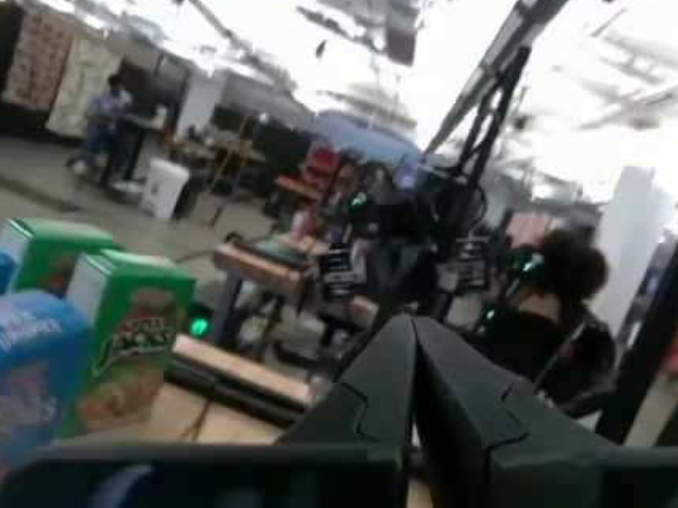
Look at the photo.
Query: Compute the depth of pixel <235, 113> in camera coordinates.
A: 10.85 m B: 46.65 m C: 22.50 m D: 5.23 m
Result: D
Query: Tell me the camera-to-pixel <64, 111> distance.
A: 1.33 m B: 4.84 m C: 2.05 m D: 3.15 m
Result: B
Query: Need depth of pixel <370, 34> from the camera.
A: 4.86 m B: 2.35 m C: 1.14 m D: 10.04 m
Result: A
